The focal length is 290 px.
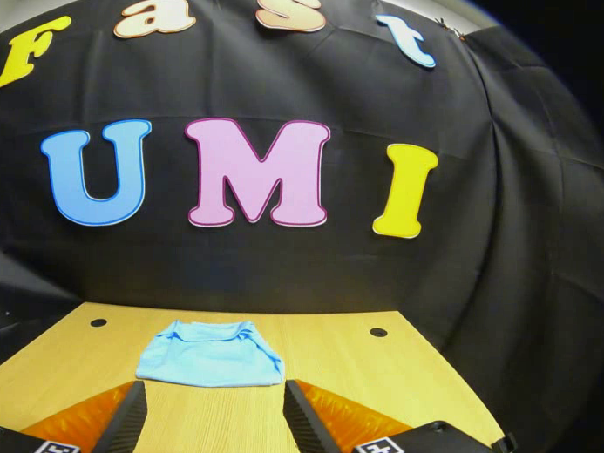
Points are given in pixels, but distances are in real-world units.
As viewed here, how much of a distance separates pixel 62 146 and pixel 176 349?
67.8 cm

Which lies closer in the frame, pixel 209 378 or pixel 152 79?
pixel 209 378

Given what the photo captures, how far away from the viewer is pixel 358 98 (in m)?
0.686

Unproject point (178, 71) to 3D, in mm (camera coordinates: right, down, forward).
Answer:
(-270, -472, 572)

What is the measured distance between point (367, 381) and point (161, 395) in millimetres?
434

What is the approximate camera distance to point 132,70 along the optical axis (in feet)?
1.743

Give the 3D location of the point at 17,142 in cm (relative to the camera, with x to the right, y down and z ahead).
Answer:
(-73.2, -32.0, 43.4)

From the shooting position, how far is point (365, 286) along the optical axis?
829 millimetres

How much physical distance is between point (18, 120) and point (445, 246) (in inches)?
52.85

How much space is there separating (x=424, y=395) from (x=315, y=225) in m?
0.546

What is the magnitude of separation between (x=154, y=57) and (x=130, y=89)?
0.125 meters

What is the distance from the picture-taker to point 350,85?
0.675 metres

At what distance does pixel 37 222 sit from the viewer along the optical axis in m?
0.524

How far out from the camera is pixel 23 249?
0.524 meters

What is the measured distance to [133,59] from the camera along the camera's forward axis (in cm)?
52.5

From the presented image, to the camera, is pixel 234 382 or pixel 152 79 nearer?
pixel 234 382

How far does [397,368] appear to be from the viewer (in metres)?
0.562

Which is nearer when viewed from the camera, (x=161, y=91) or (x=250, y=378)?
(x=250, y=378)

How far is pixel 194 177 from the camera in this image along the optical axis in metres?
0.644

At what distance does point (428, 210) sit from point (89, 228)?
3.227 feet

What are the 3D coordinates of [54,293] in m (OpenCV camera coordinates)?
(-0.810, 0.237, 0.631)
